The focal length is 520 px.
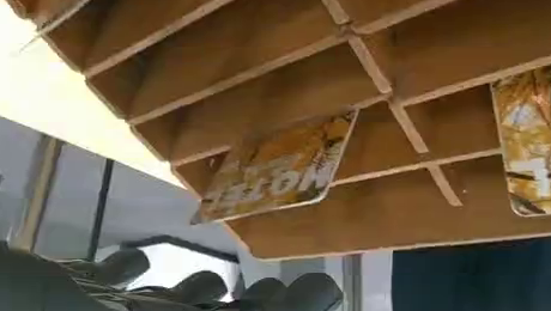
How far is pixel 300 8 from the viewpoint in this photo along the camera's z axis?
16.6cm

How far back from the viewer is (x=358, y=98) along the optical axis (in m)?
0.17

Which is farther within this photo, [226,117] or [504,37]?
[226,117]

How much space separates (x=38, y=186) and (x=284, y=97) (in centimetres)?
101.9

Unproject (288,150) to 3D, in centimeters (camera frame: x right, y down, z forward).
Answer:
(0.4, -0.2, 17.9)

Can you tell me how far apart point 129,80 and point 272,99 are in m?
0.06

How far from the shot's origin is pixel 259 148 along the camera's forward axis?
192 millimetres

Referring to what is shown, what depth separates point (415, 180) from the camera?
209 mm

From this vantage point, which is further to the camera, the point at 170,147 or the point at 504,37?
the point at 170,147

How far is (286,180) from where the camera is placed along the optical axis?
0.16 metres

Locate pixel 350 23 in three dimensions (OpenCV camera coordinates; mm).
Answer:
(20, -37, 149)

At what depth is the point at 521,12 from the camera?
148 millimetres

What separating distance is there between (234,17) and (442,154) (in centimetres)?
8.6

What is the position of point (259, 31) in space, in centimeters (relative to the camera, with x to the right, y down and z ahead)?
(-0.6, -4.1, 17.4)

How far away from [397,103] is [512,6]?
4.0 centimetres

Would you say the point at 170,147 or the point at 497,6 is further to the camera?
the point at 170,147

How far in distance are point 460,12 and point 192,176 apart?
0.411 ft

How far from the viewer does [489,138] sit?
0.536ft

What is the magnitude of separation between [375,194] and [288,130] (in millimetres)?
52

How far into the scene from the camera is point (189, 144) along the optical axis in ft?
0.71

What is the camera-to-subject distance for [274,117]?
192mm
